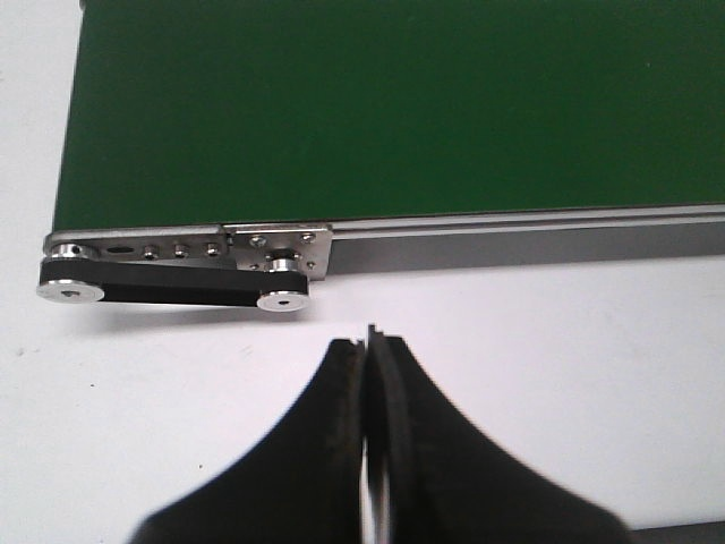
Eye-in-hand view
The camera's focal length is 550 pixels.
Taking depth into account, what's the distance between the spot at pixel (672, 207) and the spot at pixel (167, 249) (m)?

Roughly 0.262 metres

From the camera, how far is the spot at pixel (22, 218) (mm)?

Roughly 333 millimetres

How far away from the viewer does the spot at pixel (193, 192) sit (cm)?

Roughly 27.4 centimetres

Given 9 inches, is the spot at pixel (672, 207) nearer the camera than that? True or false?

False

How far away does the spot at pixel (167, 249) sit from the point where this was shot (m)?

Roughly 0.269 metres

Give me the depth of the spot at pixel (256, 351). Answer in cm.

Roughly 31.3 centimetres

